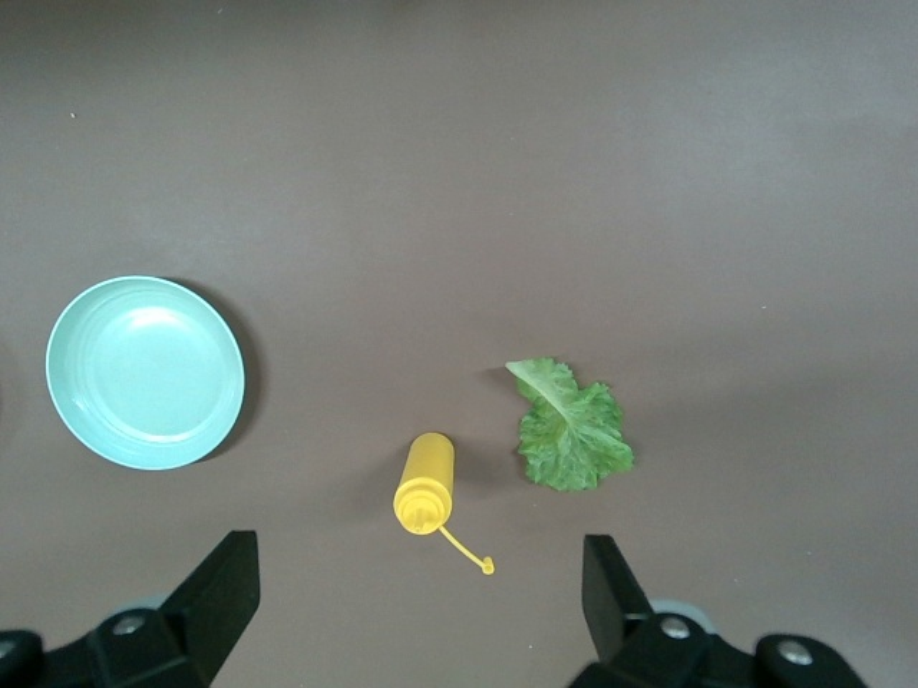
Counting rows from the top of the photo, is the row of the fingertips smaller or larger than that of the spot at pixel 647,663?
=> smaller
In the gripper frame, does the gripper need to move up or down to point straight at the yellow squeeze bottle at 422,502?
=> down
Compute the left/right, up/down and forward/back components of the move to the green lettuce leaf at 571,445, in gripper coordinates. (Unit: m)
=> 0.127 metres right / 0.089 metres down / 0.399 metres forward
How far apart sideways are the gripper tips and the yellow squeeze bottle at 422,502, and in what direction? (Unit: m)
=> 0.019 metres left
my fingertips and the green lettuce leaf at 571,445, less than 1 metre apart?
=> yes
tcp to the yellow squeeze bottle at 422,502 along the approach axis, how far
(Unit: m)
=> 0.268 metres
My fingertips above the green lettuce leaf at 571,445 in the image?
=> no
